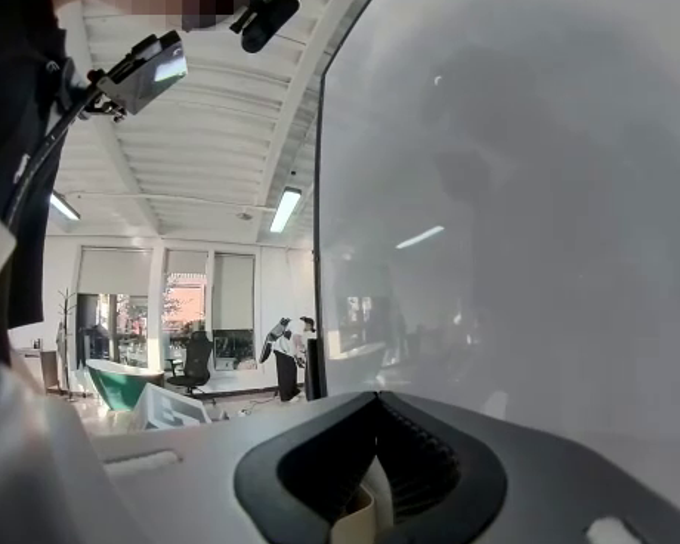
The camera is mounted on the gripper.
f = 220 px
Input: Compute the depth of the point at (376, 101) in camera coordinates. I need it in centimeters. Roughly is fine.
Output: 21
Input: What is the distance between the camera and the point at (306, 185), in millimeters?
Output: 2745
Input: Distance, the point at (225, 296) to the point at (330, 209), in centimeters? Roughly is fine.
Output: 409
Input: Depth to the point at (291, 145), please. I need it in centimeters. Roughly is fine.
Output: 207
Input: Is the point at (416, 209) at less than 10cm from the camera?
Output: No.
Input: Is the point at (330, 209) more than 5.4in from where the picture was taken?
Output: Yes.
